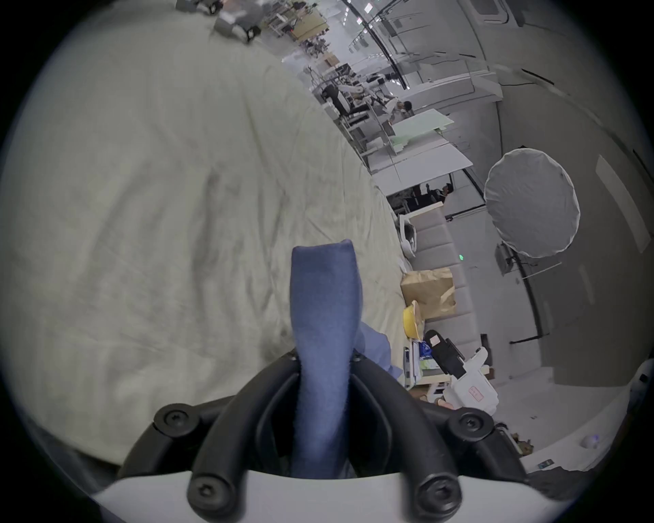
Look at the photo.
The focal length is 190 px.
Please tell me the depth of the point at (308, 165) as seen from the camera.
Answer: 41.7 centimeters
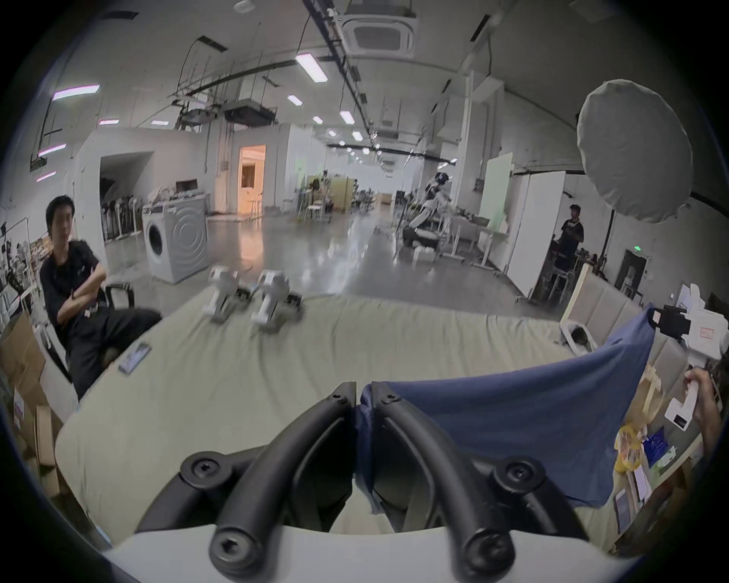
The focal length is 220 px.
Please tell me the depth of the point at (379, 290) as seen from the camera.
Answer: 227.3 centimeters
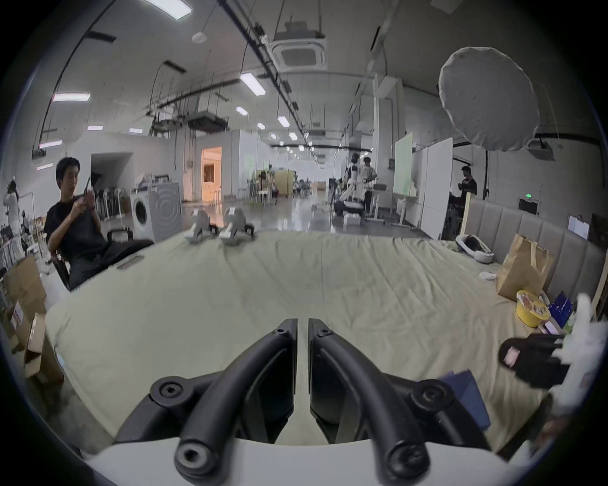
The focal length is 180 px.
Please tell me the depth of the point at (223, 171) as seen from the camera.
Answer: 626.0 centimeters
